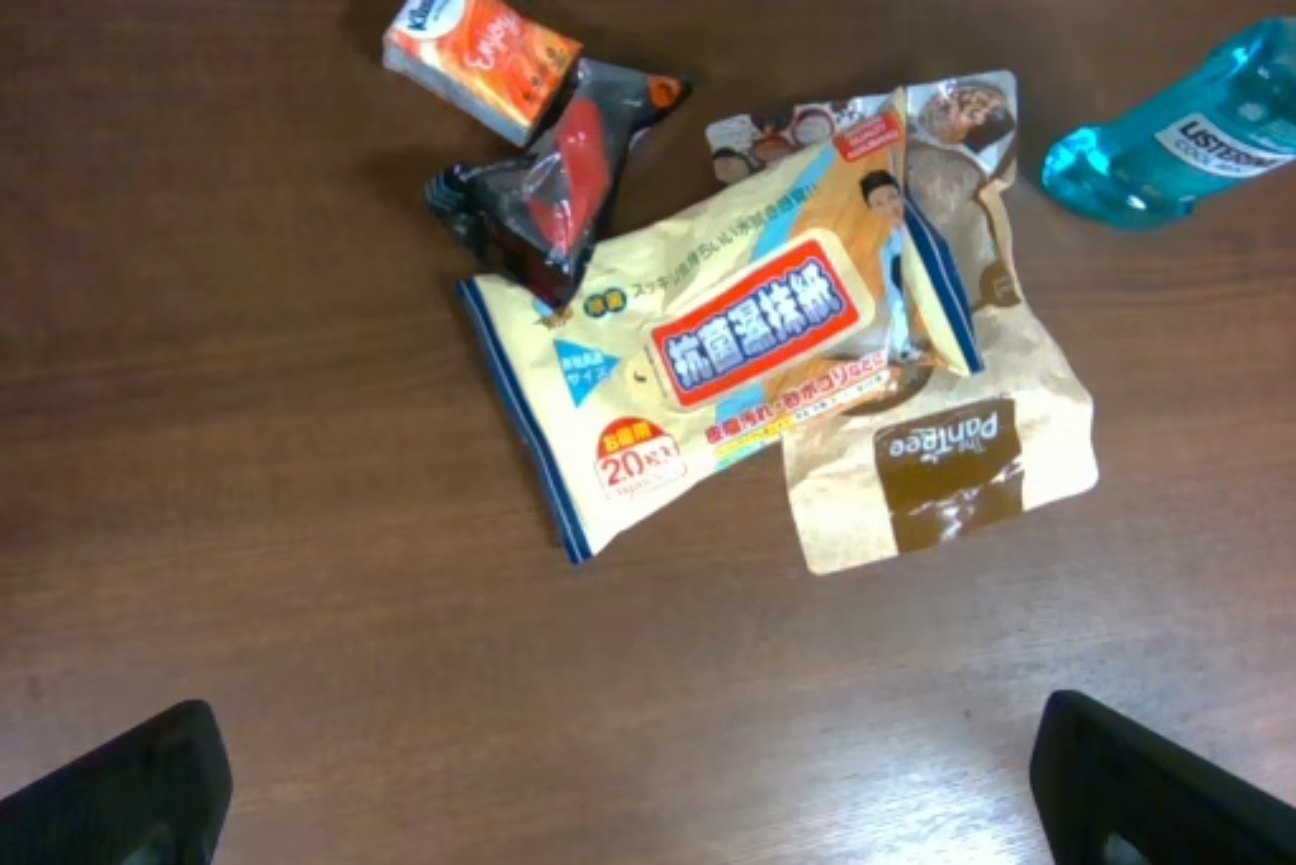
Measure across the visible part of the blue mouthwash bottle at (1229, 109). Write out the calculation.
Physical size ~ 5.6 cm
Opposite edges: (1209, 59), (1256, 175)
Size in the image = sqrt((1256 - 1209)**2 + (175 - 59)**2) = 125 px
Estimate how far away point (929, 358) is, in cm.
35.8
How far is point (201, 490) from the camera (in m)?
0.352
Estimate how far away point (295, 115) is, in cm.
37.2
